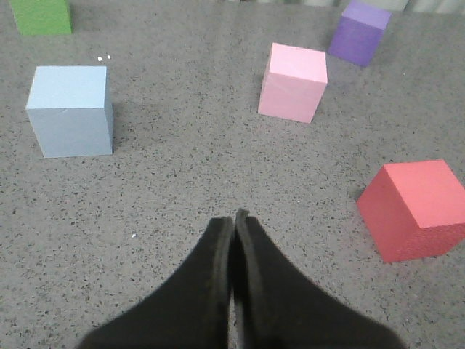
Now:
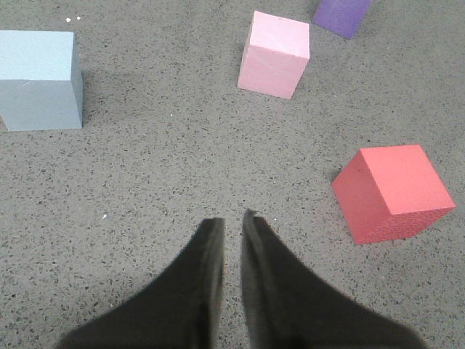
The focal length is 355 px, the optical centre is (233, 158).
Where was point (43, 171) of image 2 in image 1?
[76, 194]
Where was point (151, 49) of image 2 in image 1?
[176, 82]
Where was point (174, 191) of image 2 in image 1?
[199, 211]
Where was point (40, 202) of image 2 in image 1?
[72, 223]
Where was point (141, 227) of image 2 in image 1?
[168, 245]
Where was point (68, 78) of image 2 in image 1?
[102, 106]
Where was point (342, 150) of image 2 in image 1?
[365, 169]
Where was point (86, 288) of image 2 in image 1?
[116, 305]
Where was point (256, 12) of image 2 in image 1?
[273, 44]
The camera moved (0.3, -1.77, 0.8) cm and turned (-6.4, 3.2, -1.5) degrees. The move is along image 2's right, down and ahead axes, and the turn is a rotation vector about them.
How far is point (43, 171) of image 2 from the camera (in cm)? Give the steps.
In image 1: (76, 194)
Lens distortion: small
Without the rotation = (76, 194) rotated by (6.4, -3.2, 1.5) degrees = (52, 150)
Shift in y = 150 - 171 = -21 px
Pixels from centre = 150 - 158 = -8 px
Depth = (focal length · move down - pixels from centre · move ahead) / shift = (355 · (-1.77) - (-8) · 0.8) / (-21) = (-628.35 - (-6.4)) / (-21) = -621.95 / (-21) = 29.6 cm
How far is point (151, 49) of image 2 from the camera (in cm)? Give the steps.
In image 1: (176, 82)
Lens distortion: small
Without the rotation = (176, 82) rotated by (6.4, -3.2, 1.5) degrees = (156, 36)
Shift in y = 36 - 49 = -13 px
Pixels from centre = 36 - 158 = -122 px
Depth = (focal length · move down - pixels from centre · move ahead) / shift = (355 · (-1.77) - (-122) · 0.8) / (-13) = (-628.35 - (-97.6)) / (-13) = -530.75 / (-13) = 40.8 cm
